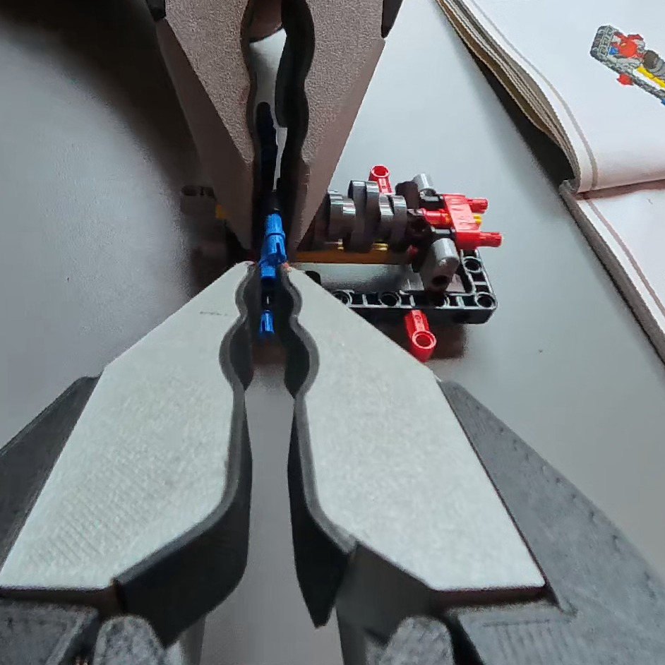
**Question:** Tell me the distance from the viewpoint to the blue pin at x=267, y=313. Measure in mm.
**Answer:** The camera is 125 millimetres from the blue pin at x=267, y=313.

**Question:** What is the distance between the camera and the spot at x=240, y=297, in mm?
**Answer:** About 118 millimetres from the camera.

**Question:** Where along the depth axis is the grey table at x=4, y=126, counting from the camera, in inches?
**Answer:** About 8.5 inches.

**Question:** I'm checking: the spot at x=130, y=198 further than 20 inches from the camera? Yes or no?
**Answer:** No

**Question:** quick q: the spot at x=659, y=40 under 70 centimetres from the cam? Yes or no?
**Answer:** Yes

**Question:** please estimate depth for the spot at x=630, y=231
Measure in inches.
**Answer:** It's roughly 9.1 inches from the lens.

